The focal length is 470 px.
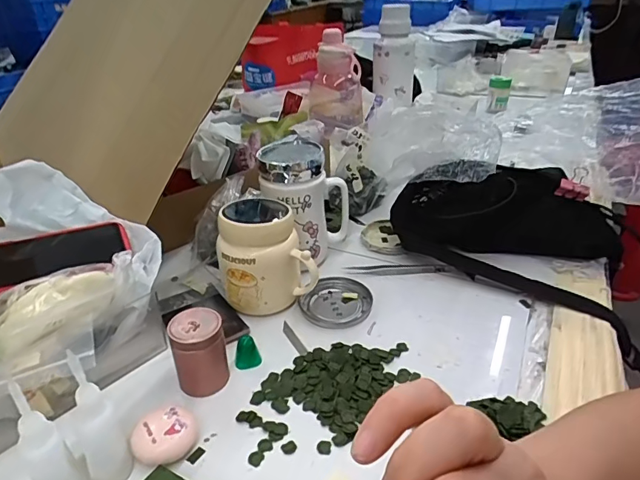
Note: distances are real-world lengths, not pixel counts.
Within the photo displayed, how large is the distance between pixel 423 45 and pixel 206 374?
173.1 cm

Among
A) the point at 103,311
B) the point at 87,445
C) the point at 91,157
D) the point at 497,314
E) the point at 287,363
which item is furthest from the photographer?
the point at 91,157

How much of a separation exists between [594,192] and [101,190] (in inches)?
26.97

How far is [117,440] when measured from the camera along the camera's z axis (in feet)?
1.128

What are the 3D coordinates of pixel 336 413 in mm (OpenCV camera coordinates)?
(14, 143, 387)

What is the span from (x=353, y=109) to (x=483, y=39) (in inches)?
47.36

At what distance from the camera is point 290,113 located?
0.761m

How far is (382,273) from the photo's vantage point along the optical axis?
567 millimetres

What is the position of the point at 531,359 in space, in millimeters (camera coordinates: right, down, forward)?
(199, 113, 442)

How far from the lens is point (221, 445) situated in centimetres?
37.0

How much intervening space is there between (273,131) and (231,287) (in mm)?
318

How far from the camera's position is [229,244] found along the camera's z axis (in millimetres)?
467

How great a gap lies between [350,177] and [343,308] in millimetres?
231

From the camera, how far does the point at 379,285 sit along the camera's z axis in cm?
55.0

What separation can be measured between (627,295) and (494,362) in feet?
5.526

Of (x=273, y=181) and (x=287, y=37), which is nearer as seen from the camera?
(x=273, y=181)

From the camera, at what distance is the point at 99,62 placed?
29.28 inches

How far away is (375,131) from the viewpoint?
713 mm

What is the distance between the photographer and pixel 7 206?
45.7 cm

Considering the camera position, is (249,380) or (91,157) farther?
(91,157)

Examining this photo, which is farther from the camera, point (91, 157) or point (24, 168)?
point (91, 157)

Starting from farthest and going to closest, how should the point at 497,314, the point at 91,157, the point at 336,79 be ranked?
the point at 336,79, the point at 91,157, the point at 497,314

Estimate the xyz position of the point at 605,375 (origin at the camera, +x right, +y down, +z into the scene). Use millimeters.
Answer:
(253, 120, 416)
